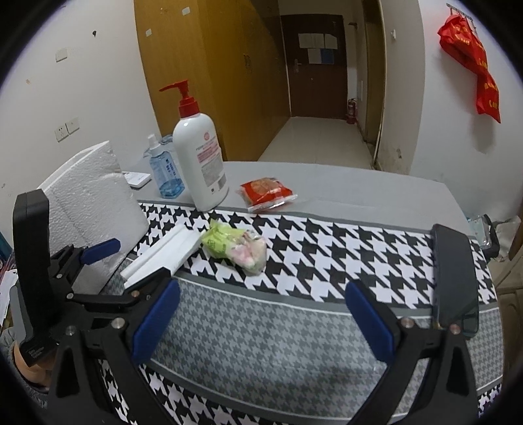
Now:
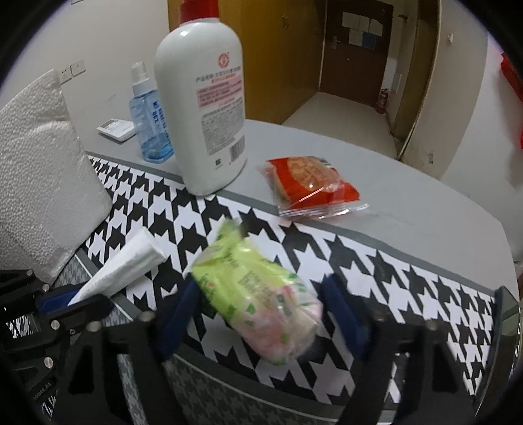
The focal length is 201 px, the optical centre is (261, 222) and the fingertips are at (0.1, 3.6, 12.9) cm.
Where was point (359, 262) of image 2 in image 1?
[296, 225]
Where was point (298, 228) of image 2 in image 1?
[260, 216]
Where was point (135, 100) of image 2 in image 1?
[152, 159]
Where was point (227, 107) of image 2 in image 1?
[213, 160]
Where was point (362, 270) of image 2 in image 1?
[298, 229]
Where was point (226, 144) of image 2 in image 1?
[215, 179]
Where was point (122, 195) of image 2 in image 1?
[153, 220]
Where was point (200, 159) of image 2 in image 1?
[204, 190]
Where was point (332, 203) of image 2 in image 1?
[275, 199]
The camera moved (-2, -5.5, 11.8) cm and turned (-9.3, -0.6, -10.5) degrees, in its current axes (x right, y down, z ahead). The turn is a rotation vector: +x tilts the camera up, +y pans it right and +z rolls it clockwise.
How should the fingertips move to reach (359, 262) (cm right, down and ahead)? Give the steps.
Match in image 1: (296, 225)
Lens distortion: too large to triangulate
Estimated depth ≈ 12.4 cm
Right of the camera ≈ 6.7 cm
Down from the camera ≈ 2.8 cm
Offset = (right, down, depth) - fingertips = (6.7, 2.8, 12.4) - (0.1, 3.6, 12.9) = (6.6, -0.8, -0.5) cm
Between the fingers? no
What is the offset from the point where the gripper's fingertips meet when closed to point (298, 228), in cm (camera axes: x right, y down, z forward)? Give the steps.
Match in image 1: (260, 216)
Lens distortion: small
With the camera's turn undone = (260, 216) rotated by (9.3, 0.6, 10.5) degrees = (266, 183)
Disparity in y = 183 - 228 = -45 px
Pixels from centre = 183 - 222 = -39 px
Depth = (focal length · move down - pixels from centre · move ahead) / disparity = (201 · (-5.5) - (-39) · 11.8) / (-45) = (-1105.5 - (-460.2)) / (-45) = -645.3 / (-45) = 14.3 cm
Right of the camera = (x - centre x) · depth / focal length = (298 - 261) · 14.3 / 201 = 2.6 cm
Down from the camera = (y - centre y) · depth / focal length = (228 - 222) · 14.3 / 201 = 0.4 cm
Offset = (right, down, depth) - fingertips = (2.6, 0.4, 14.3) - (0.1, 3.6, 12.9) = (2.5, -3.2, 1.4) cm
Between the fingers? no
